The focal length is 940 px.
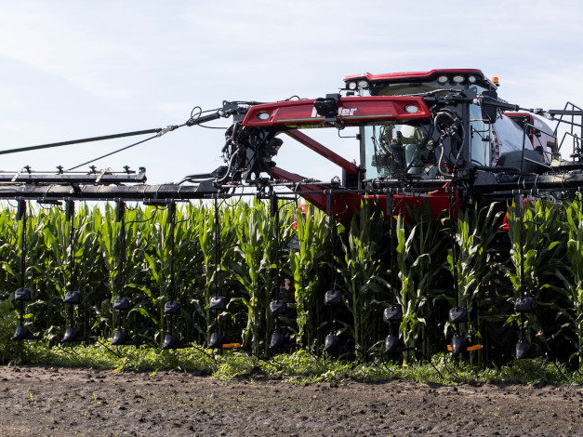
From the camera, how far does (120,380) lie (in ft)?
31.7

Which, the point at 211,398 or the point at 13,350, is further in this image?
the point at 13,350

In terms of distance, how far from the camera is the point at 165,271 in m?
11.2

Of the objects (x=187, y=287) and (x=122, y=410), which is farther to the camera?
(x=187, y=287)

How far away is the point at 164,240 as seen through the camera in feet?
37.6

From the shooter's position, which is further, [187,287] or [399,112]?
[187,287]

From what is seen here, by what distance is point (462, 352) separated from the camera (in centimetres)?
882

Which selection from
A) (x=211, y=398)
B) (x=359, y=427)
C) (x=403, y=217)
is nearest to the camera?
(x=359, y=427)

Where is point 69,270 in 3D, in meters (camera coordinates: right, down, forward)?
(-2.63, 0.62, 12.18)

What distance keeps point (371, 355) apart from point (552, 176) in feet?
9.13

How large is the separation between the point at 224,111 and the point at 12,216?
521 centimetres

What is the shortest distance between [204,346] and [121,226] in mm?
1602

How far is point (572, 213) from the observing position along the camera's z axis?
8917mm

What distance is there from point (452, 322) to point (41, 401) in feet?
11.8

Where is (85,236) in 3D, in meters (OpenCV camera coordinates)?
(-2.44, 0.22, 12.13)

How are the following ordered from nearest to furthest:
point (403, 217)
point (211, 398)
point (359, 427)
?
point (359, 427)
point (211, 398)
point (403, 217)

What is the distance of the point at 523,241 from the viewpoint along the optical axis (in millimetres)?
8906

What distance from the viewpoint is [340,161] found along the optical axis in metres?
10.7

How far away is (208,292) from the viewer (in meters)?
10.8

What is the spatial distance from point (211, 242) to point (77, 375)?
2019mm

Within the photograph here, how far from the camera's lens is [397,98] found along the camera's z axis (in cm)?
920

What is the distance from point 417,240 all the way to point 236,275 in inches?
80.3

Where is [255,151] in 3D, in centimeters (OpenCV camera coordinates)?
(-36, -70, 1005)
